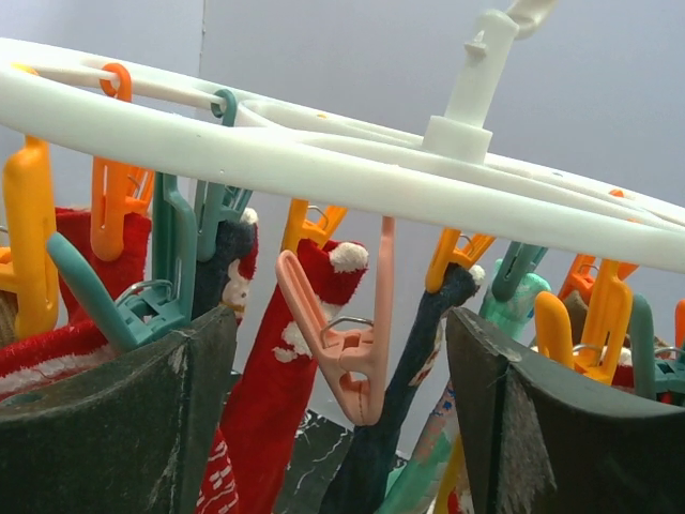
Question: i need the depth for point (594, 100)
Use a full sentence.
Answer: The picture puts point (594, 100) at a depth of 49.1cm.

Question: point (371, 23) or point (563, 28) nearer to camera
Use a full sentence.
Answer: Weighing point (371, 23) against point (563, 28) for camera distance, the nearer is point (563, 28).

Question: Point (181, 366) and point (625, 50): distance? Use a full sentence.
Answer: The Euclidean distance from point (181, 366) to point (625, 50) measures 54.9cm.

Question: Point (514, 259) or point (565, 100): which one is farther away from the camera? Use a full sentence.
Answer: Seen from the camera, of point (514, 259) and point (565, 100) the further one is point (565, 100).

